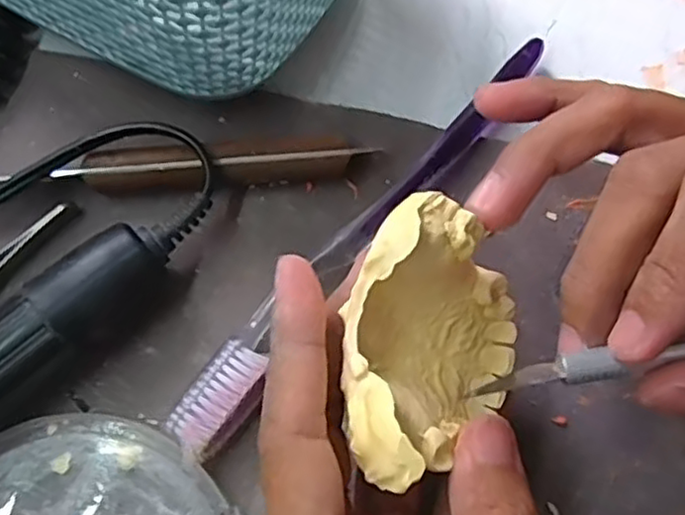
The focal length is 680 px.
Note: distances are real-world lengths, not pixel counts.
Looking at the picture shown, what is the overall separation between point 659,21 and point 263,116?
0.534 ft

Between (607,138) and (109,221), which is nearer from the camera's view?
(607,138)

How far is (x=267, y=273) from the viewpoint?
0.773 feet

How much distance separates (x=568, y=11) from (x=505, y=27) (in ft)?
0.089

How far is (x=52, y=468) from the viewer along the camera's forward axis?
211mm

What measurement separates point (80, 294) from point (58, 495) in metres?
0.062

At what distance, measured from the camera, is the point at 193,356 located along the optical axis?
0.738ft

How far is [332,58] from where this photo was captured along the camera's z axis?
0.265 m

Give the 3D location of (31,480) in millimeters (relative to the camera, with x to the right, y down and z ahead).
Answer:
(-96, 68, 209)

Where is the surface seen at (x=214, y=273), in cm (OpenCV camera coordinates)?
(-4.4, 0.6, 23.4)

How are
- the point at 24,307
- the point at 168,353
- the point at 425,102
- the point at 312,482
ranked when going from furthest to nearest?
1. the point at 425,102
2. the point at 168,353
3. the point at 24,307
4. the point at 312,482

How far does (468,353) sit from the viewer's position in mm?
188

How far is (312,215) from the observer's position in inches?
9.54

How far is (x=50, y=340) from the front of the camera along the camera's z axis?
0.202m

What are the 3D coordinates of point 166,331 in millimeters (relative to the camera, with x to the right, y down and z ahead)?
(-59, 25, 228)

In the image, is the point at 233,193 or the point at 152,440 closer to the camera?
the point at 152,440

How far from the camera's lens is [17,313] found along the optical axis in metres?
0.200

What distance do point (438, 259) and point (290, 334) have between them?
0.129ft

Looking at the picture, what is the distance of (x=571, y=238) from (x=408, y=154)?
0.213 feet

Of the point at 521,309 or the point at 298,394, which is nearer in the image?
the point at 298,394

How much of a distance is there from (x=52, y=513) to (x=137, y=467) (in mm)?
28

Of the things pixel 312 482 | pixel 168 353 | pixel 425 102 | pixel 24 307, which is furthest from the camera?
pixel 425 102

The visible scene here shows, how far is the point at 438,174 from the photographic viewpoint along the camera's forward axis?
0.771ft
